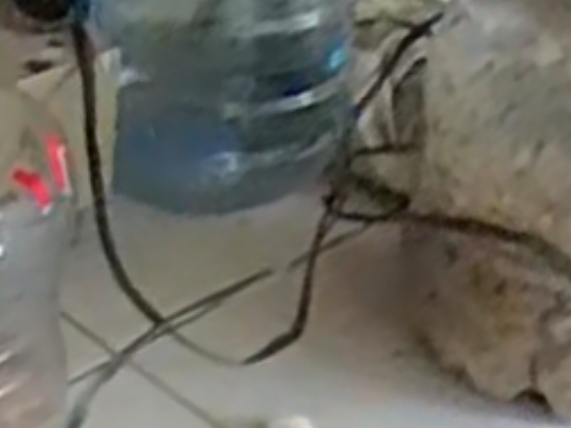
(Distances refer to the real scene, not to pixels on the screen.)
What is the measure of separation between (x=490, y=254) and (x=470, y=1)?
0.19m

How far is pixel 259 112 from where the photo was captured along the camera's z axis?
131.7cm

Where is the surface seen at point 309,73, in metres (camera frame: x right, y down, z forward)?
(0.020, -0.120, 1.321)

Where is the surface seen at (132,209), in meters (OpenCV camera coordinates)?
(-0.135, -0.004, 1.355)

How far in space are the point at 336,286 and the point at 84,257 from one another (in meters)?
0.21

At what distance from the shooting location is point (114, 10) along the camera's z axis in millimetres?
1373

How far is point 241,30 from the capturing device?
1.34m

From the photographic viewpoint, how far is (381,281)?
1267mm

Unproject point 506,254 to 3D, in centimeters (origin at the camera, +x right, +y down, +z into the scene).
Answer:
(15.6, 2.9, 112.3)

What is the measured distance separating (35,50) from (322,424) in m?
0.35

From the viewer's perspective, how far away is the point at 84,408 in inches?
43.08

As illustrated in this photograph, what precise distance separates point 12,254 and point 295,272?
1.400ft

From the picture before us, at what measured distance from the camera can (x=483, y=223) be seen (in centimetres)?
112.8

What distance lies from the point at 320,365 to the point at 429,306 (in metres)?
0.10

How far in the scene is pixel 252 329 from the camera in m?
1.22

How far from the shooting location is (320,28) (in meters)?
1.30

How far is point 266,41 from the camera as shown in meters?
1.33

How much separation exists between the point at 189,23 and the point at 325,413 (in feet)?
1.30
